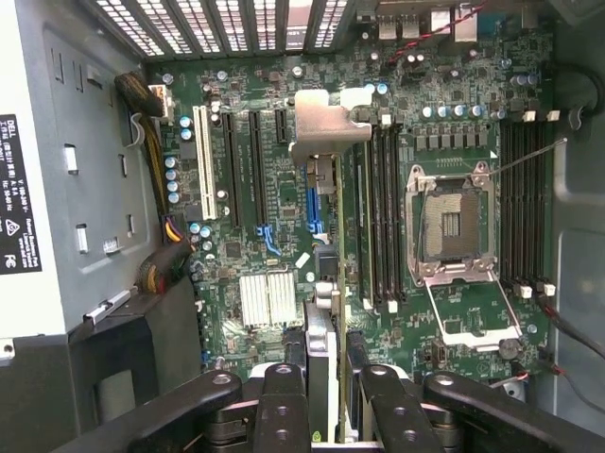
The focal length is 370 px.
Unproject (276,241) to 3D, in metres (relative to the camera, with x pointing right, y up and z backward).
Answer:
(-0.020, -0.008, -0.304)

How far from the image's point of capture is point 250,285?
303 millimetres

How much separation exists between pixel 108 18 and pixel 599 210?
13.96 inches

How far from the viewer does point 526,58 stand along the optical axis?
0.30 metres

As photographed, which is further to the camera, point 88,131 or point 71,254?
point 88,131

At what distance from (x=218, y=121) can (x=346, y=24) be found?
11.5 cm

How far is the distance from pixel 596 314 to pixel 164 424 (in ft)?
1.06

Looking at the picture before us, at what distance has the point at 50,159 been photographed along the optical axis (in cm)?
15.9

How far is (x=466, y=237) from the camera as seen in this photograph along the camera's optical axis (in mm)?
313

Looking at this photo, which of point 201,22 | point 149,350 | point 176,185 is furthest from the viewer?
point 176,185

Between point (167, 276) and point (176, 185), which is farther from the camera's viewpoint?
point (176, 185)

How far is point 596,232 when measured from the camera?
277mm

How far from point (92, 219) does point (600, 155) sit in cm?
34.3

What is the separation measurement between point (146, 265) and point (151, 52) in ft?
0.50

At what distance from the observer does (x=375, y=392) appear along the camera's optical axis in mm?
96

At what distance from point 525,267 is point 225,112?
11.00 inches

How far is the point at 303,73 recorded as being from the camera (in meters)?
0.29

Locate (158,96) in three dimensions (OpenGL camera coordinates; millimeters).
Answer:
(-92, 87, -238)

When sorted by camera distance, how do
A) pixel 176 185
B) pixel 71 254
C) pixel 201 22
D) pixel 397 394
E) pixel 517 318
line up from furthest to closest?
1. pixel 517 318
2. pixel 176 185
3. pixel 201 22
4. pixel 71 254
5. pixel 397 394

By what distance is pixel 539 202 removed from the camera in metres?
0.31

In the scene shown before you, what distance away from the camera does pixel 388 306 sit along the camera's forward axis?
304 millimetres

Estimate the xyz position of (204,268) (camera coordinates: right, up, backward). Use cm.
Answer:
(-7.9, -3.0, -30.3)

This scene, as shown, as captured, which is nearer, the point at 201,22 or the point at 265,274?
the point at 201,22
